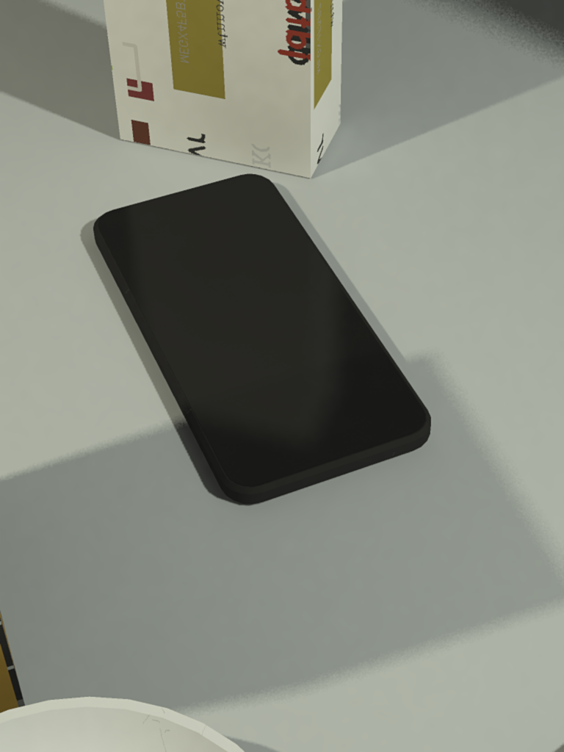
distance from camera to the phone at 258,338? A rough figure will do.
around 488 millimeters
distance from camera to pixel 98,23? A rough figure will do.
around 649 millimeters
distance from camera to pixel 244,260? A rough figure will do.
around 517 millimeters
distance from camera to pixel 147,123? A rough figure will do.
around 573 millimeters
